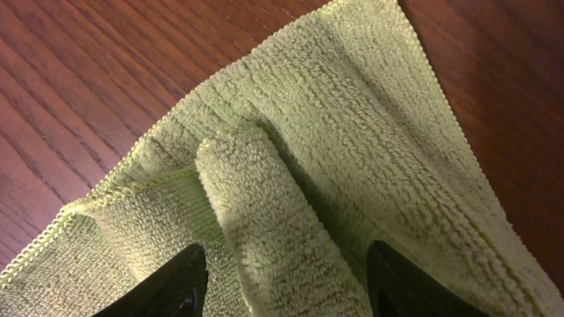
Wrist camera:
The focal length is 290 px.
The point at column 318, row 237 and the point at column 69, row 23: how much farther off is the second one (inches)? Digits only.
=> 1.5
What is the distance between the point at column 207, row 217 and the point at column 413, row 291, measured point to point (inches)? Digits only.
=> 3.0
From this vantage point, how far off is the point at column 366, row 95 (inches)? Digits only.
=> 4.4
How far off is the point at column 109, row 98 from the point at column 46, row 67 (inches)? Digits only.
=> 1.4
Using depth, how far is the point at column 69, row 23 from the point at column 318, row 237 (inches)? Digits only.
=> 5.9
